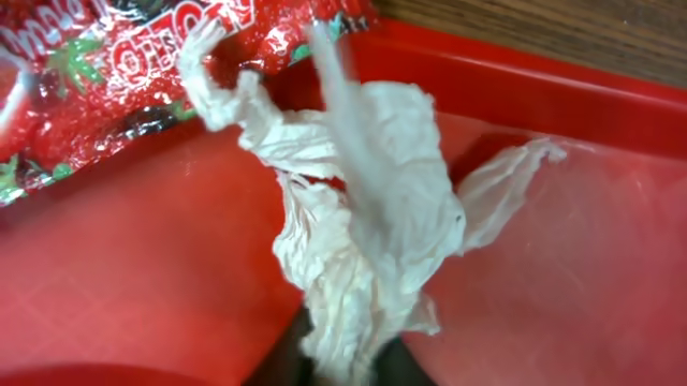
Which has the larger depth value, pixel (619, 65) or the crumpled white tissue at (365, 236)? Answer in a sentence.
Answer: Looking at pixel (619, 65) and the crumpled white tissue at (365, 236), the one further back is pixel (619, 65).
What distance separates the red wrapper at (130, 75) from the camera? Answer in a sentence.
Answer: The distance between the lens and the red wrapper at (130, 75) is 7.0 cm.
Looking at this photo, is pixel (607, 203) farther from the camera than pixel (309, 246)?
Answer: yes
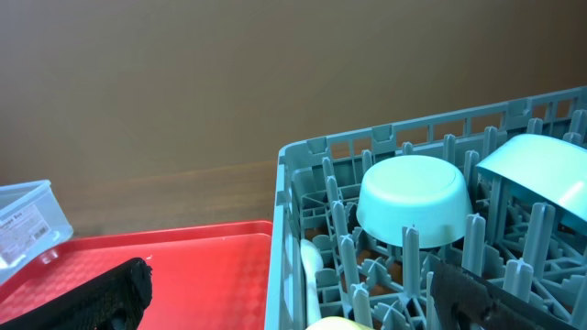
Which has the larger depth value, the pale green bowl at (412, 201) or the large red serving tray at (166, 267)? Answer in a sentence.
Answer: Looking at the pale green bowl at (412, 201) and the large red serving tray at (166, 267), the one further back is the large red serving tray.
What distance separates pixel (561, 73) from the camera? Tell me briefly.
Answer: The distance between the lens and pixel (561, 73) is 51.9 cm.
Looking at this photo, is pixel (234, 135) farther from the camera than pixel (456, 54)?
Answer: yes
